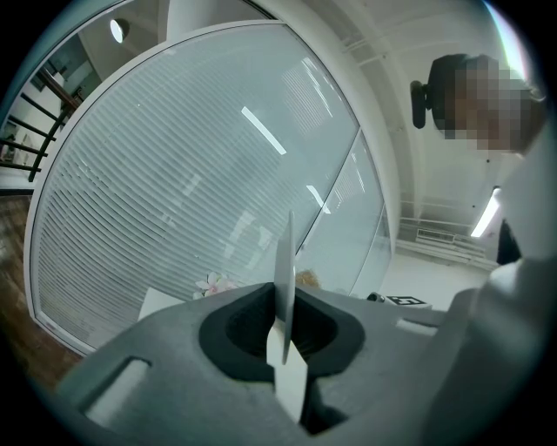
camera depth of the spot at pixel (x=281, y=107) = 19.4 inches
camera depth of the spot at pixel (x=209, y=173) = 15.6 inches
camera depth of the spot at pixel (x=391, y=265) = 101.4 inches
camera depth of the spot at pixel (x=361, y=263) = 49.3 inches
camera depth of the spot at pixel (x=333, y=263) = 34.9 inches
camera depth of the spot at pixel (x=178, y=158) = 13.1 inches
